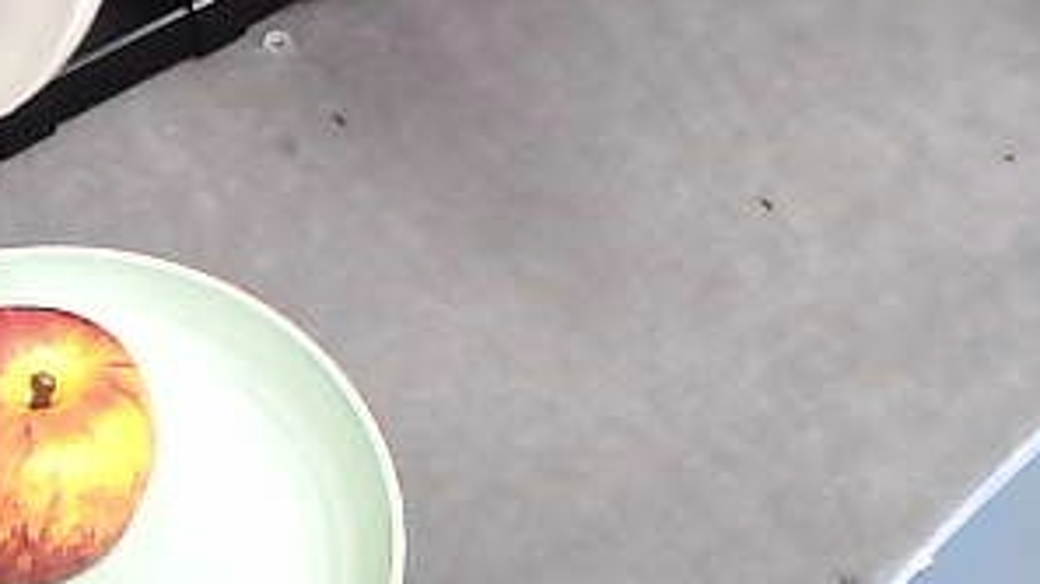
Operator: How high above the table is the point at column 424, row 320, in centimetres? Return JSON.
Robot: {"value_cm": 0.0}
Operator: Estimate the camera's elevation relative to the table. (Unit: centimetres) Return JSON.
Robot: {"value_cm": 43.6}
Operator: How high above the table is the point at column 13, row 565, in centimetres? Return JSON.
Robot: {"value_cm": 2.6}
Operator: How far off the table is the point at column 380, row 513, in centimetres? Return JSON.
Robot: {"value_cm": 2.3}
